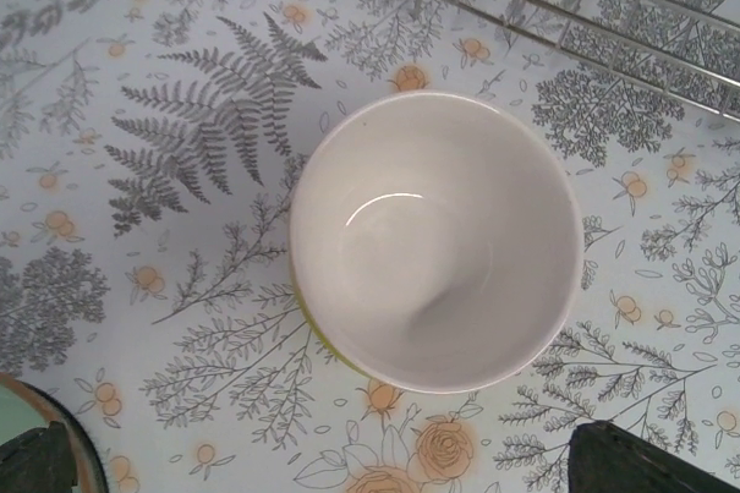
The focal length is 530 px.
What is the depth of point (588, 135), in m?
0.294
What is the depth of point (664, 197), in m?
0.284
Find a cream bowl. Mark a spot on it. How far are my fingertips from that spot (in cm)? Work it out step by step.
Where the fingertips would meet: at (318, 454), depth: about 9.5 cm
Cream bowl: at (437, 233), depth: about 24.9 cm
Ahead = object depth - fingertip depth = 24.9 - 9.5 = 15.4 cm
Right of the fingertips: about 5.9 cm
Down from the fingertips: about -4.8 cm
Total distance = sqrt(ahead^2 + right^2 + down^2) = sqrt(15.4^2 + 5.9^2 + (-4.8)^2) = 17.2 cm
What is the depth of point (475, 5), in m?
0.317
